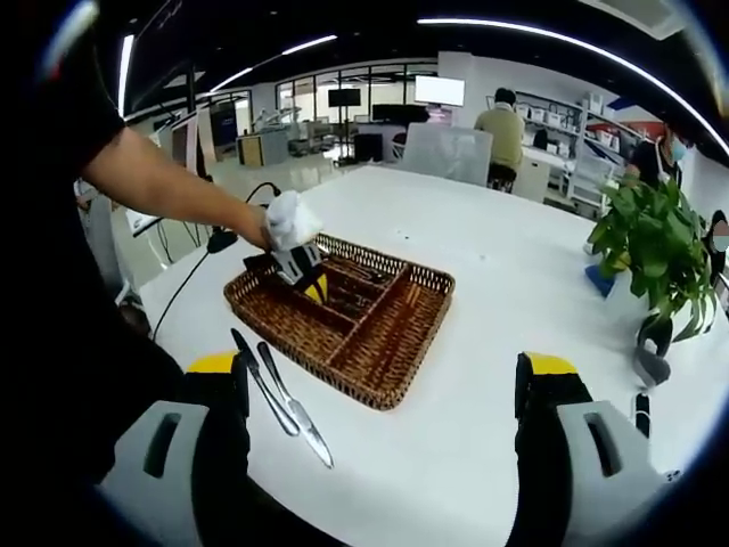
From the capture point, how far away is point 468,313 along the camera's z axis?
419 millimetres

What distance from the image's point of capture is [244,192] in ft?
10.364

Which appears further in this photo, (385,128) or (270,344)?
(385,128)

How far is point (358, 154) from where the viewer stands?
14.675ft

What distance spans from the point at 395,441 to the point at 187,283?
0.558 meters

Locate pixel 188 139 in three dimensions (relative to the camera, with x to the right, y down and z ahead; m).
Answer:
(-0.581, -0.354, 0.510)

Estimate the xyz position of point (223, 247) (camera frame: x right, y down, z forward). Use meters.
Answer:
(-0.425, -0.018, 0.575)

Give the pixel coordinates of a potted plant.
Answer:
[655,256]

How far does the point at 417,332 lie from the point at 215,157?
6.606 meters

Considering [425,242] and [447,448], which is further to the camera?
[425,242]

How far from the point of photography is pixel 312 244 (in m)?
0.396

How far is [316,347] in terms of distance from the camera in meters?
0.342

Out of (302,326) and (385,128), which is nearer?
(302,326)

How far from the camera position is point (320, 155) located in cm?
524.7

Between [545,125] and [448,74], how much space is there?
7.370 ft

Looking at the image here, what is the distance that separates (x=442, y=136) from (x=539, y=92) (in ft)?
13.935

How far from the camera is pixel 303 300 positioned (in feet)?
1.257

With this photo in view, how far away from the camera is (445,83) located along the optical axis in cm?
242.0
